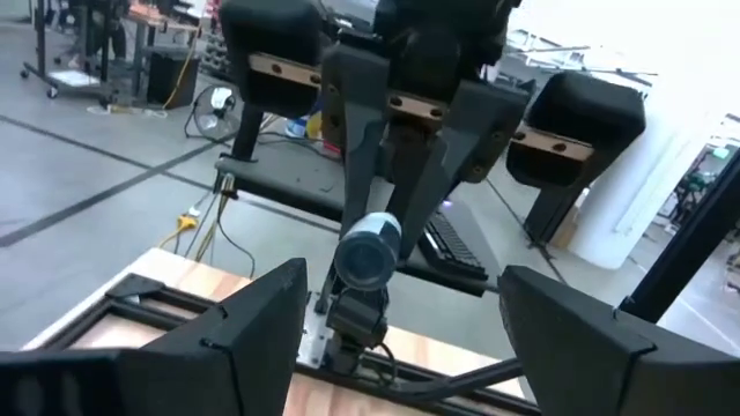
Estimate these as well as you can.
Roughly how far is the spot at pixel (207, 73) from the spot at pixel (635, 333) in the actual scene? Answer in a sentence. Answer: The distance from the spot at pixel (207, 73) to the spot at pixel (635, 333) is 475.0 cm.
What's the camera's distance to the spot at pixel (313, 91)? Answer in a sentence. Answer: From the lens, the spot at pixel (313, 91) is about 19.7 cm away.
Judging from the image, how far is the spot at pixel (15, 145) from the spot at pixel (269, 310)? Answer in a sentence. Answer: Measured in 3D, the distance from the spot at pixel (15, 145) to the spot at pixel (269, 310) is 338.4 cm.
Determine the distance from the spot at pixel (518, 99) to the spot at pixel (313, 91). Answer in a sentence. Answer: In the real scene, the spot at pixel (518, 99) and the spot at pixel (313, 91) are separated by 10.2 cm, point to point.
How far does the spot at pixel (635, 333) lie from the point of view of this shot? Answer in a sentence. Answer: Along the camera's viewing axis, the spot at pixel (635, 333) is 6.6 cm out.
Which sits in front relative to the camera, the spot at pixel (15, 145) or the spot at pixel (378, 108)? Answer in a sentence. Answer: In the comparison between the spot at pixel (15, 145) and the spot at pixel (378, 108), the closer to the camera is the spot at pixel (378, 108).
